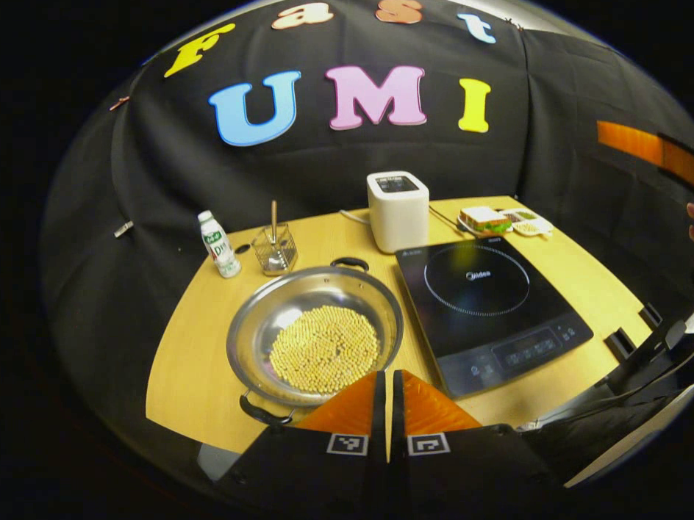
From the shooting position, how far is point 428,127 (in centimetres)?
75.5

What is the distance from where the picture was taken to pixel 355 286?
16.37 inches

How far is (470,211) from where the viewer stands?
59.6 cm

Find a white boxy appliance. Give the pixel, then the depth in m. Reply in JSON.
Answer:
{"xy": [398, 209], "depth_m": 0.493}

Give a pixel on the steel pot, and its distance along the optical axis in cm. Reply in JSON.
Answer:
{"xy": [315, 334], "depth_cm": 38.6}

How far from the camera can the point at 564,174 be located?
0.68m

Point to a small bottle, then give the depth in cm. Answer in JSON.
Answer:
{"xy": [218, 244], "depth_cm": 54.7}

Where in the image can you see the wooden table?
(198, 378)

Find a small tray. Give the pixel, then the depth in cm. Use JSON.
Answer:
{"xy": [528, 224], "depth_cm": 51.4}

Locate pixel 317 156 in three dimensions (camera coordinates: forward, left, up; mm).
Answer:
(809, 128, 436)

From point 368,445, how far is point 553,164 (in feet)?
4.27

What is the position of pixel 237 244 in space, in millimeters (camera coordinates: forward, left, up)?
(771, 386, 63)

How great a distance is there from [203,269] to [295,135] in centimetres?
59.6

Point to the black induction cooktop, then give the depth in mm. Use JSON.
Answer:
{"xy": [488, 304], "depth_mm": 309}

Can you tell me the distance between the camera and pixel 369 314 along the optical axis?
391 millimetres

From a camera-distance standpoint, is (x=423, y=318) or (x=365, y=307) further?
(x=365, y=307)

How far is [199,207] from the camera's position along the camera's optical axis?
0.81 meters

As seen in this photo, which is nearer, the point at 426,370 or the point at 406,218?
the point at 426,370

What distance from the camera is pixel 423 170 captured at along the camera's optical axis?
884 millimetres

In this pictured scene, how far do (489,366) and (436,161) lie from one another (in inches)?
35.63

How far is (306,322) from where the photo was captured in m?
0.41

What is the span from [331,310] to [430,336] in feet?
0.63

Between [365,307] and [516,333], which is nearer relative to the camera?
[516,333]
